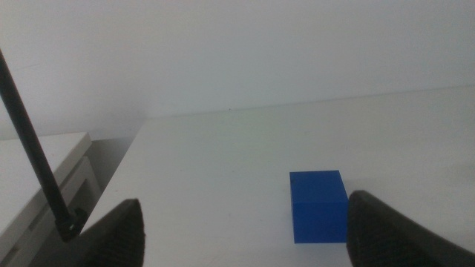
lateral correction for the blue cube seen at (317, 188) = Right.
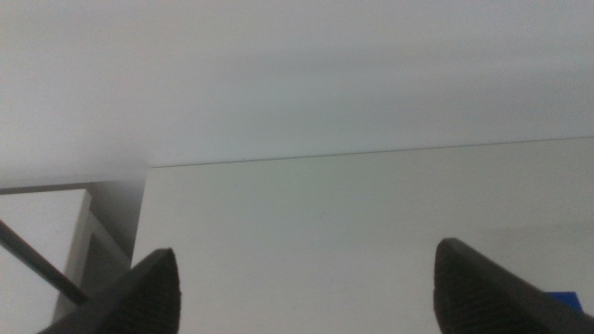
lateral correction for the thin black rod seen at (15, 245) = Left.
